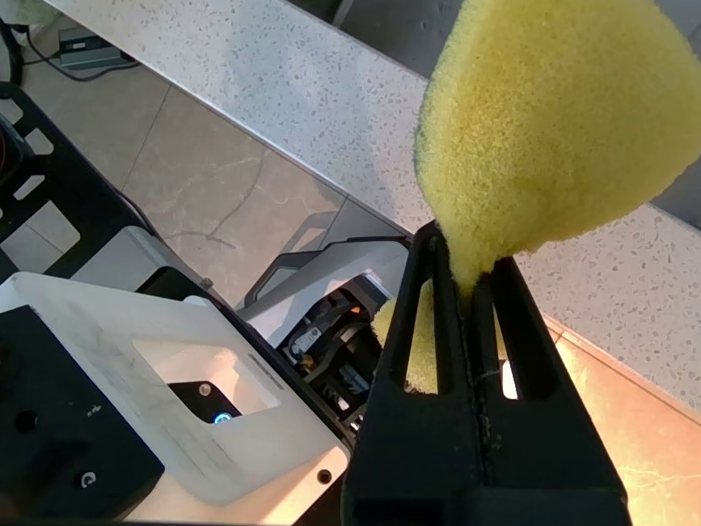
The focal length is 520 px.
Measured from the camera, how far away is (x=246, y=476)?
25.9 centimetres

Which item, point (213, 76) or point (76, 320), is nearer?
point (76, 320)

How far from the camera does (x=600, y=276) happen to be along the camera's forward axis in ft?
1.084

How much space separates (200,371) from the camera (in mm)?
404

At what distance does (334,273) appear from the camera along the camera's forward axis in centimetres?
92.7

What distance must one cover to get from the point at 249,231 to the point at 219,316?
907mm

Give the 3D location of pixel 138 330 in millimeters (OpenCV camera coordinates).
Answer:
(-114, 37, 299)

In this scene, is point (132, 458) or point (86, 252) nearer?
point (132, 458)

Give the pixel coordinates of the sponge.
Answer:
(559, 120)

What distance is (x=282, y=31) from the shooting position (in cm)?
40.7

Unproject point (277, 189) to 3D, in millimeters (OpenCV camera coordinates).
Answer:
(-178, -183, 1336)

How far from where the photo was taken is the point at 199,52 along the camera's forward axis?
437mm

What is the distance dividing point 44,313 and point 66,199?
1.021 feet

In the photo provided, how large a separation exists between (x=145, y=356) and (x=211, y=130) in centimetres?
120.0

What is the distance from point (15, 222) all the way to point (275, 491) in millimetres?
370

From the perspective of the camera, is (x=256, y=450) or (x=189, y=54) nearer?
(x=256, y=450)

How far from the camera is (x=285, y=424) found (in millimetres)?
369

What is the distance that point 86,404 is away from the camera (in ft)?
0.703
